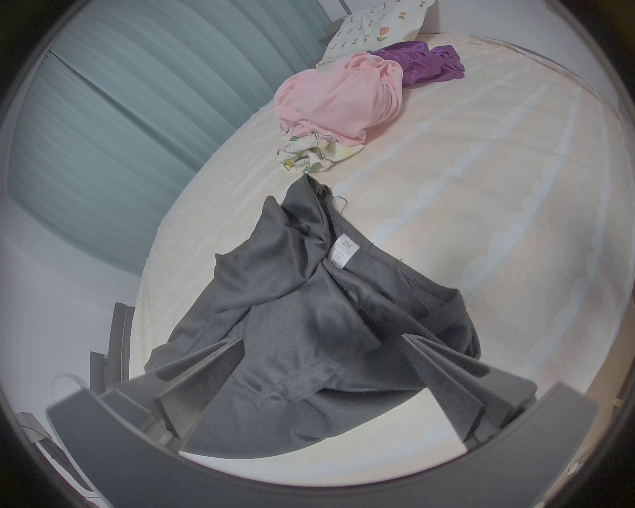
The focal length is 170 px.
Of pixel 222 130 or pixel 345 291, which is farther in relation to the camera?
pixel 222 130

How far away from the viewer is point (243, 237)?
10.06 inches

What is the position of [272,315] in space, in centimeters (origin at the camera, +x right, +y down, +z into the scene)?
(-4.6, 6.2, 16.7)

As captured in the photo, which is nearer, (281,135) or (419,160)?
(419,160)

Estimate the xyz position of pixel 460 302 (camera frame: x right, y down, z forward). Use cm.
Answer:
(9.2, 3.1, 8.8)

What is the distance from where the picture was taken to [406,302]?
112 millimetres

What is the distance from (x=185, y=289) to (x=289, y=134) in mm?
388

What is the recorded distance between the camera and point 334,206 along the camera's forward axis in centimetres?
18.3

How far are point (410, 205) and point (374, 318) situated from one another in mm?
104

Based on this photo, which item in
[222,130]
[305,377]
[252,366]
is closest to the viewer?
[305,377]

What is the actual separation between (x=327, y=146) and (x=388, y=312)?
20.1cm

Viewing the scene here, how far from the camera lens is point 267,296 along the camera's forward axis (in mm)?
171

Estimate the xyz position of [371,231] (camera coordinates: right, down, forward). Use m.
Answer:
(0.050, -0.021, 0.152)

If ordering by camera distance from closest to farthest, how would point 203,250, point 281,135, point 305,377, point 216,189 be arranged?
point 305,377 → point 203,250 → point 281,135 → point 216,189

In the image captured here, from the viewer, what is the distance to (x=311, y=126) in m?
0.225

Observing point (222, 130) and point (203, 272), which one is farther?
point (222, 130)

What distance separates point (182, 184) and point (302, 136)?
5.127 ft

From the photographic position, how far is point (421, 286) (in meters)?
0.113

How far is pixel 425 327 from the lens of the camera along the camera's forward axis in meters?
0.092

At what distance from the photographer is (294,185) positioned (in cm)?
19.3

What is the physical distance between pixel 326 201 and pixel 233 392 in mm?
234

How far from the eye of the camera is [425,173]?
14.4 centimetres
